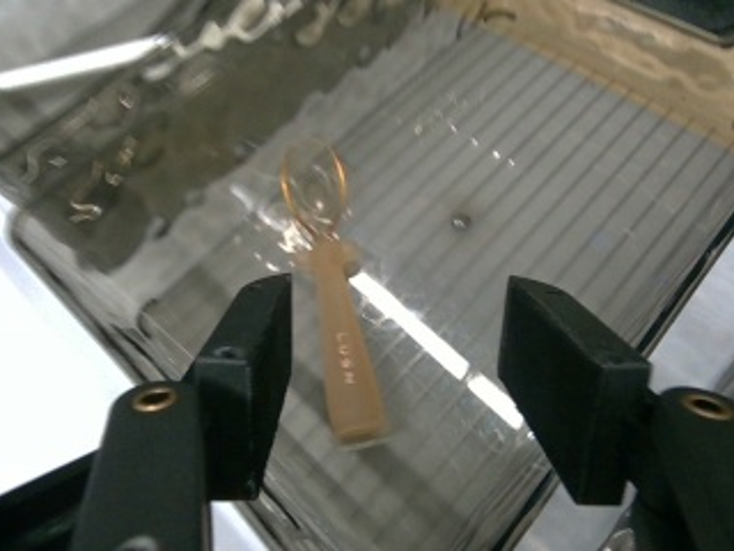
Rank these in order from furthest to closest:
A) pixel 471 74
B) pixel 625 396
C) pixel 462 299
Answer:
1. pixel 471 74
2. pixel 462 299
3. pixel 625 396

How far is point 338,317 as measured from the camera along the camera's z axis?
188mm

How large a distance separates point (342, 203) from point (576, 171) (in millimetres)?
107

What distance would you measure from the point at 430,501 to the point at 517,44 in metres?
0.23

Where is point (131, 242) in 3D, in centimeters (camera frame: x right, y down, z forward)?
(-10.7, -1.5, 22.2)

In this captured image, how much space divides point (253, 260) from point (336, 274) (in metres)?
0.04

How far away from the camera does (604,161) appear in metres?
0.23

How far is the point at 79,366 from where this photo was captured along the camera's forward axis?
0.653 feet

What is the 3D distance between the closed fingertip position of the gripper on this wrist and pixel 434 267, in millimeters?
102

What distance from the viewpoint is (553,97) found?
0.821 feet

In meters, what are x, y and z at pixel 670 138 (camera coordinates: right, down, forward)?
(0.140, -0.063, 0.234)

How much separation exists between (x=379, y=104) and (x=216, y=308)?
0.13 metres

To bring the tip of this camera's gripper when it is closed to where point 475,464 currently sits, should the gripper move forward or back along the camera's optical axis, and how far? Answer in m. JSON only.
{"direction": "forward", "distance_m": 0.062}

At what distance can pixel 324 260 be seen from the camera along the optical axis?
0.671 feet

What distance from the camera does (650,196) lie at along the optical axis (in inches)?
8.68

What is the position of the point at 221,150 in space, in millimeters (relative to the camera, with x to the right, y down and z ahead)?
(-71, -61, 241)

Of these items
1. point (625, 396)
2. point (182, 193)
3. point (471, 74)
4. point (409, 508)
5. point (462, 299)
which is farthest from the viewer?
point (471, 74)

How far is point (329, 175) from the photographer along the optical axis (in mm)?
235

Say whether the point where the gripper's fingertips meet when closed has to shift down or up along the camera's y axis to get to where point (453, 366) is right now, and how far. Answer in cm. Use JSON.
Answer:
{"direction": "down", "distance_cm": 2.6}

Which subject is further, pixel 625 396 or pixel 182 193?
pixel 182 193

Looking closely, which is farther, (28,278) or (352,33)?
(352,33)

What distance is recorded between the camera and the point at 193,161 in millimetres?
239

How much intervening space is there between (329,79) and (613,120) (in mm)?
142

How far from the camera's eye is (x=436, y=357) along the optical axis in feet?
0.63

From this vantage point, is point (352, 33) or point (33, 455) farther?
point (352, 33)

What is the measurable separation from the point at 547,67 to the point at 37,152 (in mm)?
235

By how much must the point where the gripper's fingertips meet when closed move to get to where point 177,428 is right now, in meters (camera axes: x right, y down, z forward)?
(-0.028, 0.011, -0.051)
